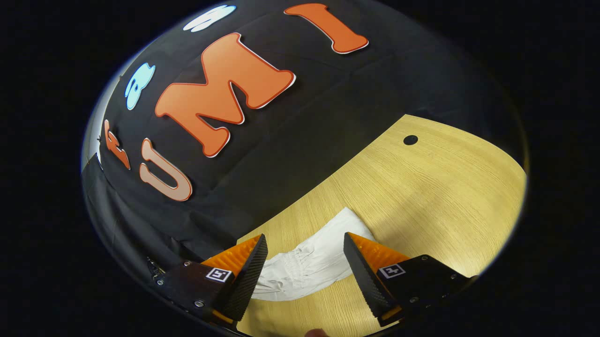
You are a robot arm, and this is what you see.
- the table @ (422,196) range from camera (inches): 10
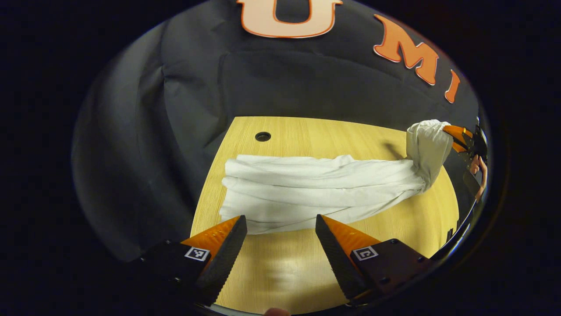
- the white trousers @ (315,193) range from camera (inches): 13
